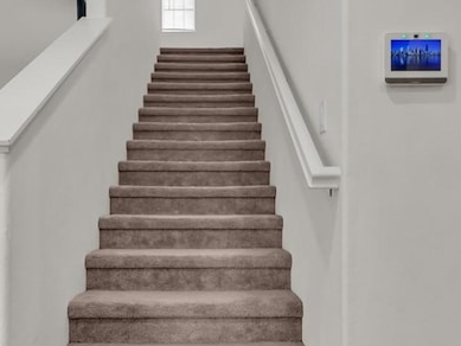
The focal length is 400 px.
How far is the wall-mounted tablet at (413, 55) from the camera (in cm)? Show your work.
Opposite edges: (384, 58), (448, 58)
Real span ≈ 19.0 cm
Span in pixels = 448 − 384 = 64 px
Depth = focal length × real span / span in pixels = 400 × 19.0 / 64 = 118.8 cm
